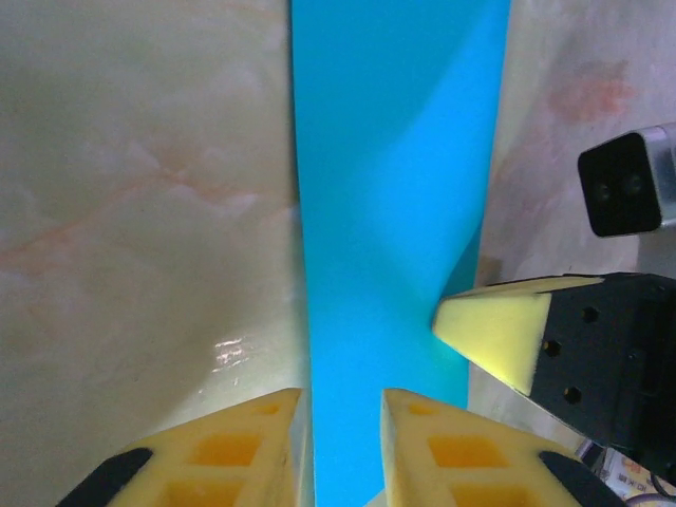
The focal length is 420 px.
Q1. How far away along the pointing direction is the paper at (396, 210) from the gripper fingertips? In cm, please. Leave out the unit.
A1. 5.8

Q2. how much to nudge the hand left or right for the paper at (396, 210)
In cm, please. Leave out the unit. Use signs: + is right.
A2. 1.7

